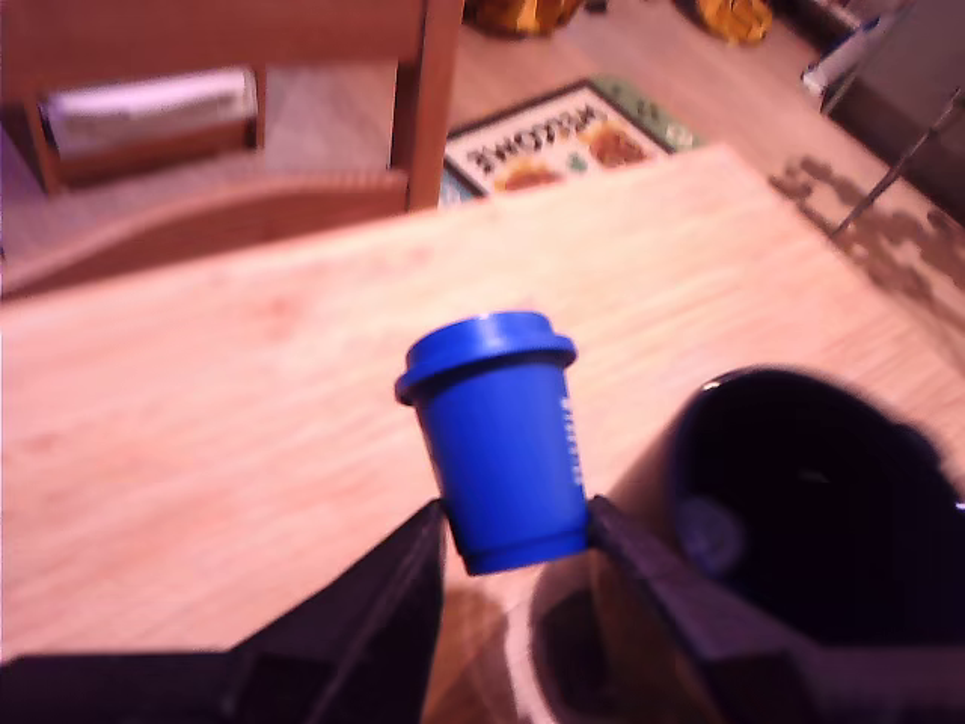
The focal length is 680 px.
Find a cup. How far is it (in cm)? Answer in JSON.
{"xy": [484, 383], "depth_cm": 11.7}
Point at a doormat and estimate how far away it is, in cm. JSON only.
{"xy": [591, 127], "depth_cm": 172.2}
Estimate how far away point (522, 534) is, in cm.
11.5
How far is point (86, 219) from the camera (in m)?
1.138
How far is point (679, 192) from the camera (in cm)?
37.7
